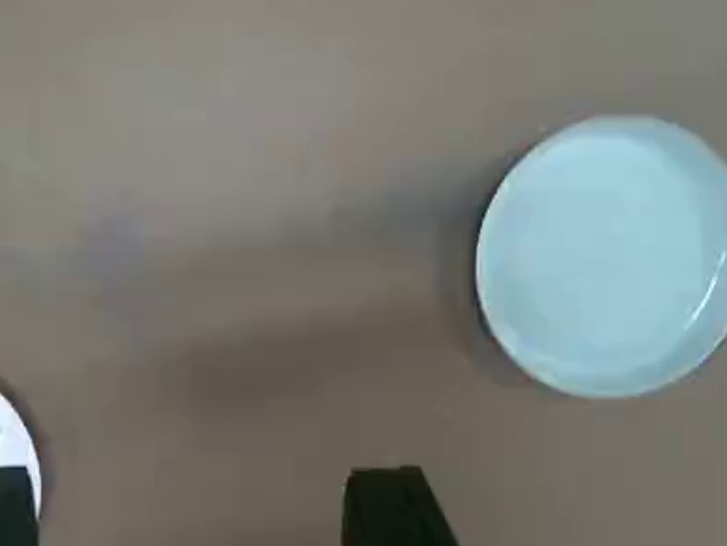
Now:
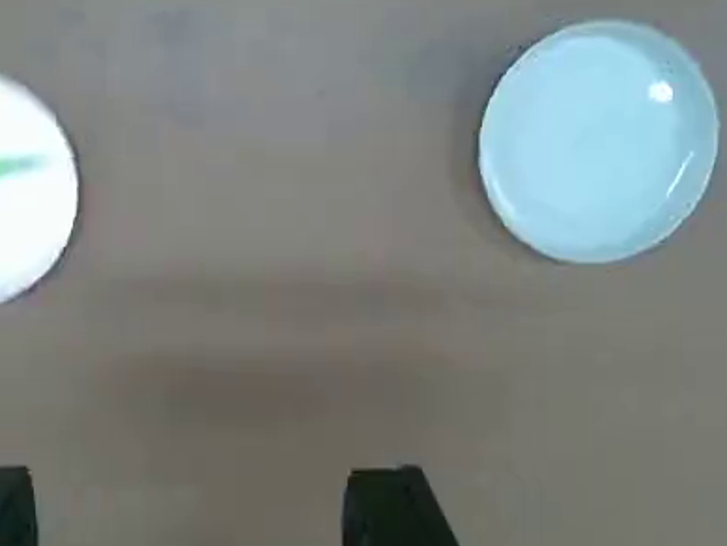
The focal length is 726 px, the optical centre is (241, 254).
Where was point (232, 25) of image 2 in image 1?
[164, 225]
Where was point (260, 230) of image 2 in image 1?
[254, 444]
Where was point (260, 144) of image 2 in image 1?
[229, 349]
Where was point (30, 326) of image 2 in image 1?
out of view
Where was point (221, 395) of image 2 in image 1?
out of view
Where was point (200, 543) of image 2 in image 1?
out of view
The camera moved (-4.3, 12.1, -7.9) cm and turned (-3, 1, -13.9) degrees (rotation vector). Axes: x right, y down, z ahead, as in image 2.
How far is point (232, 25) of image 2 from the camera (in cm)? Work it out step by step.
In image 1: (164, 225)
Lens distortion: small
With the camera's turn undone = (164, 225) rotated by (3, -1, 13.9) degrees = (165, 168)
Parallax in y = 168 − 25 = 143 px
Pixels from centre = 168 − 254 = -86 px
Depth = (focal length × move down − pixels from centre × move ahead) ÷ parallax = (726 × 12.1 − (-86) × (-7.9)) ÷ 143 = (8784.6 − 679.4) ÷ 143 = 8105.2 ÷ 143 = 56.7 cm
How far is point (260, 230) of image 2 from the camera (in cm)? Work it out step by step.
In image 1: (254, 444)
Lens distortion: small
With the camera's turn undone = (254, 444) rotated by (3, -1, 13.9) degrees = (200, 400)
Parallax in y = 400 − 230 = 170 px
Pixels from centre = 400 − 254 = 146 px
Depth = (focal length × move down − pixels from centre × move ahead) ÷ parallax = (726 × 12.1 − 146 × (-7.9)) ÷ 170 = (8784.6 − (-1153.4)) ÷ 170 = 9938 ÷ 170 = 58.5 cm
